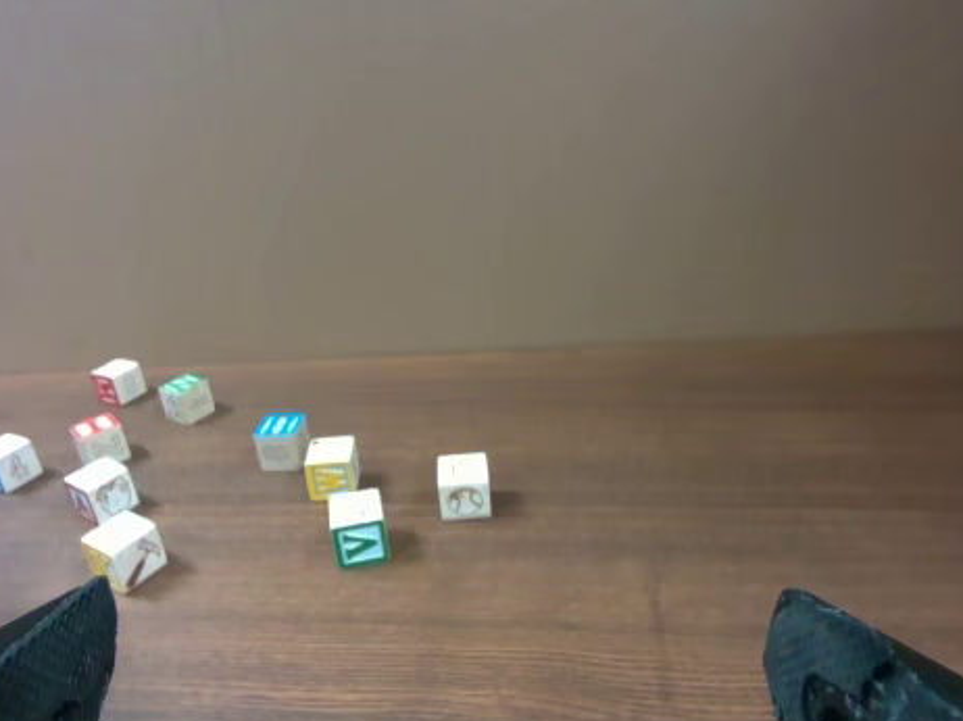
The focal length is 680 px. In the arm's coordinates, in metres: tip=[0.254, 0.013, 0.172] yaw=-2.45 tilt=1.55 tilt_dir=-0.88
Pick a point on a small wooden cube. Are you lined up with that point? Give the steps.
Small wooden cube: at (121, 544)
Where the gripper would land, going straight down: below the picture
Gap right in the picture ≈ -0.189 m
Gap up in the picture ≈ 0.220 m
Picture right, in the arm's axes = (cos(yaw), sin(yaw)) = (cos(-2.45), sin(-2.45)) = (-0.770, -0.638)
Picture up, in the arm's axes = (-sin(yaw), cos(yaw)) = (0.638, -0.770)
Move = gap right * picture right + gap up * picture up = -0.189 * (-0.770, -0.638) + 0.220 * (0.638, -0.770) = (0.286, -0.049) m
Target = tip + move = (0.254, 0.013) + (0.286, -0.049) = (0.540, -0.036) m
Length of the move = sqrt(0.286^2 + (-0.049)^2) = 0.290 m
Lined up (within 0.02 m)? 0.290 >= 0.02, so no
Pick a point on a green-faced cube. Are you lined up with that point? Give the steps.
Green-faced cube: at (357, 528)
Where the gripper would land, going straight down: below the picture
Gap right in the picture ≈ -0.060 m
Gap up in the picture ≈ 0.225 m
Picture right, in the arm's axes = (cos(yaw), sin(yaw)) = (cos(-2.45), sin(-2.45)) = (-0.770, -0.638)
Picture up, in the arm's axes = (-sin(yaw), cos(yaw)) = (0.638, -0.770)
Move = gap right * picture right + gap up * picture up = -0.060 * (-0.770, -0.638) + 0.225 * (0.638, -0.770) = (0.190, -0.135) m
Target = tip + move = (0.254, 0.013) + (0.190, -0.135) = (0.444, -0.122) m
Length of the move = sqrt(0.190^2 + (-0.135)^2) = 0.233 m
Lined up (within 0.02 m)? 0.233 >= 0.02, so no
